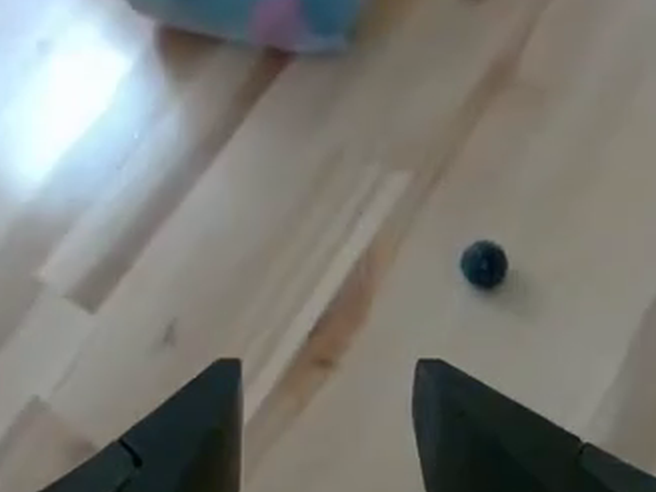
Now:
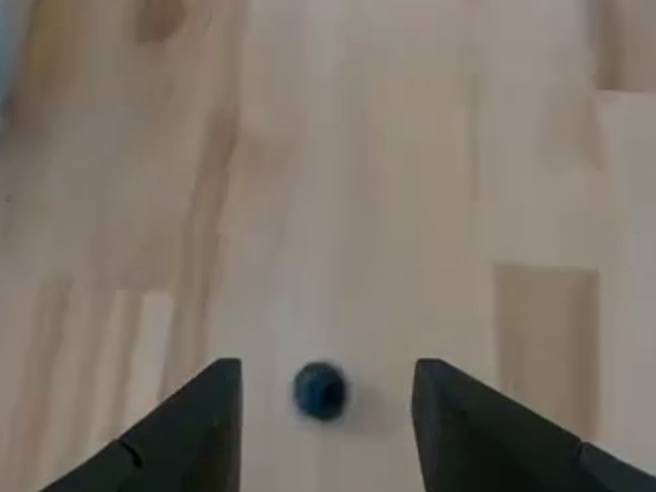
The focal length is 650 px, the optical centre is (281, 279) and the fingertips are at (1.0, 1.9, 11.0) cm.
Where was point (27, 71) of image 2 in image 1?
[373, 11]
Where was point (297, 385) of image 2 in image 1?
[464, 255]
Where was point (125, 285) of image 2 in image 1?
[382, 162]
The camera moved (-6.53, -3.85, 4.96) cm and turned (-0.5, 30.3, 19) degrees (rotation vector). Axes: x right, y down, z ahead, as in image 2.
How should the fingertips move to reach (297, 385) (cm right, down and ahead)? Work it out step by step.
Match in image 1: (464, 255)
Lens distortion: small
With the camera's turn undone = (464, 255) rotated by (0.5, -30.3, -19) degrees = (99, 249)
Shift in x = 99 - 297 = -198 px
Pixels from centre = 99 - 281 = -182 px
Depth = (focal length · move right - pixels from centre · move ahead) / shift = (650 · (-6.53) - (-182) · 4.96) / (-198) = (-4244.5 - (-902.72)) / (-198) = -3341.78 / (-198) = 16.9 cm
Right of the camera = (x - centre x) · depth / focal length = (297 - 281) · 16.9 / 650 = 0.4 cm
Down from the camera = (y - centre y) · depth / focal length = (385 - 279) · 16.9 / 650 = 2.8 cm
Offset = (right, down, depth) - fingertips = (0.4, 2.8, 16.9) - (1.0, 1.9, 11.0) = (-0.6, 0.9, 5.9) cm
Between the fingers? no
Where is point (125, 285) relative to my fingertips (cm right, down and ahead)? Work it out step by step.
Match in image 1: (382, 162)
Lens distortion: small
With the camera's turn undone = (382, 162) rotated by (0.5, -30.3, -19) degrees = (-18, 179)
Shift in x = -18 - 125 = -143 px
Pixels from centre = -18 - 281 = -299 px
Depth = (focal length · move right - pixels from centre · move ahead) / shift = (650 · (-6.53) - (-299) · 4.96) / (-143) = (-4244.5 - (-1483.04)) / (-143) = -2761.46 / (-143) = 19.3 cm
Right of the camera = (x - centre x) · depth / focal length = (125 - 281) · 19.3 / 650 = -4.6 cm
Down from the camera = (y - centre y) · depth / focal length = (285 - 279) · 19.3 / 650 = 0.2 cm
Offset = (right, down, depth) - fingertips = (-4.6, 0.2, 19.3) - (1.0, 1.9, 11.0) = (-5.6, -1.7, 8.3) cm
Between the fingers? no
